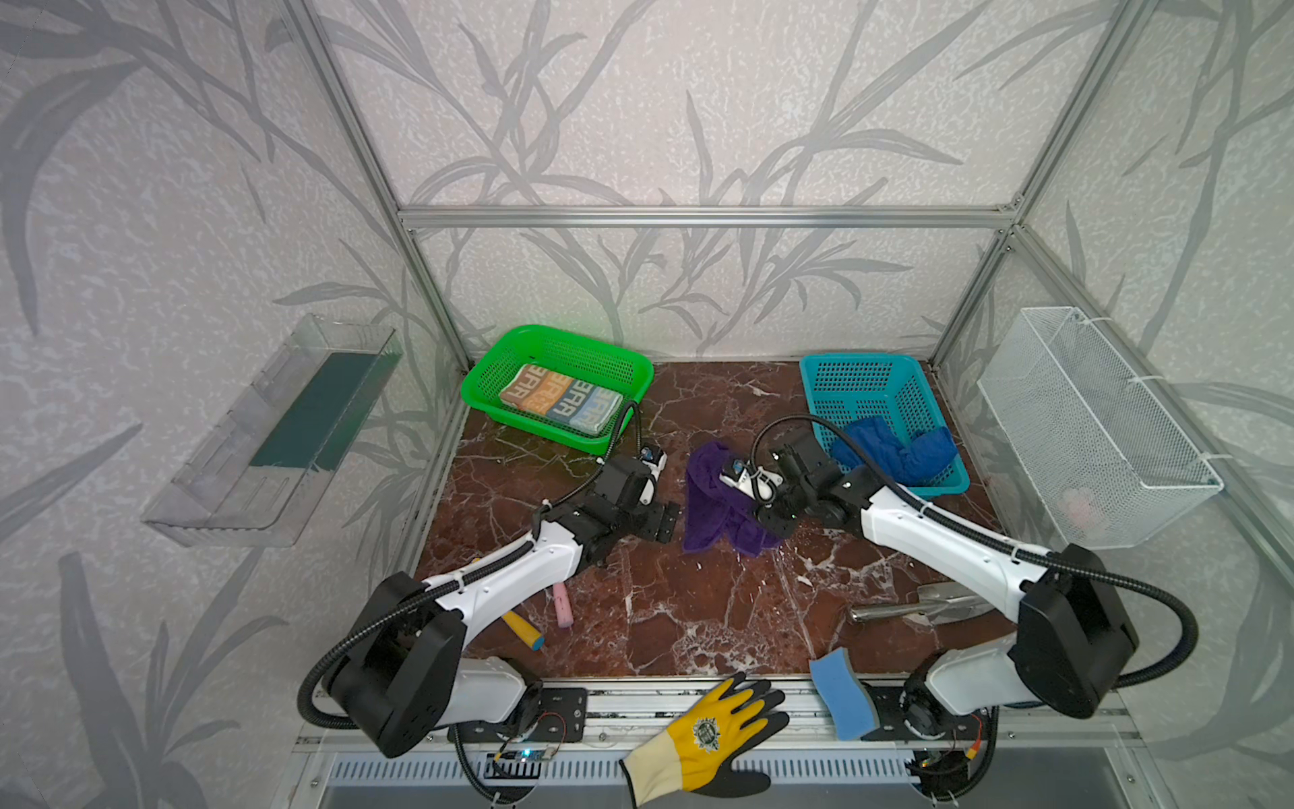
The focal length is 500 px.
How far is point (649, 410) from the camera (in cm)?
114.6
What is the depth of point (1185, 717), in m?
0.672
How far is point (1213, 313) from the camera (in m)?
0.639
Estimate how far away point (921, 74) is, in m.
0.807
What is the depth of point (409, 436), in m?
1.044
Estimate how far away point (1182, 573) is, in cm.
67.8
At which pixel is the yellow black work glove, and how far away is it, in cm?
(699, 754), 69.9 cm
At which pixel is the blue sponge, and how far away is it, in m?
(848, 703), 0.727 m
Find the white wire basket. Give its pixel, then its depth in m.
(1112, 450), 0.634 m
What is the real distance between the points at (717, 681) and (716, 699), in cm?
3.3
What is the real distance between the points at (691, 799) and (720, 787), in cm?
4.4
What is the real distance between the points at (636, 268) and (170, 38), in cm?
72.0
